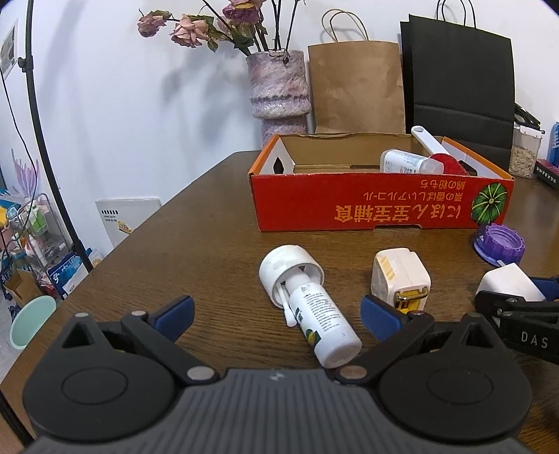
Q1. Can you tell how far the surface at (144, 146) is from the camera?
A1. The surface at (144, 146) sits 767 mm from the camera.

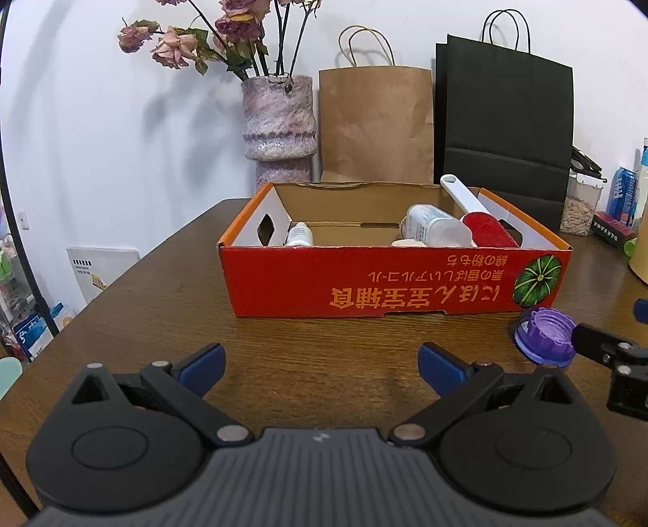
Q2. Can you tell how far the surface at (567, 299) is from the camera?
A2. The surface at (567, 299) sits 268 mm from the camera.

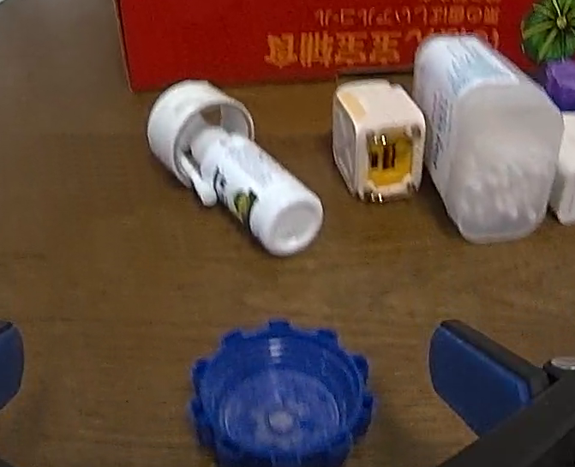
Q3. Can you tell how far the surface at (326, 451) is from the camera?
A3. The surface at (326, 451) sits 167 mm from the camera.

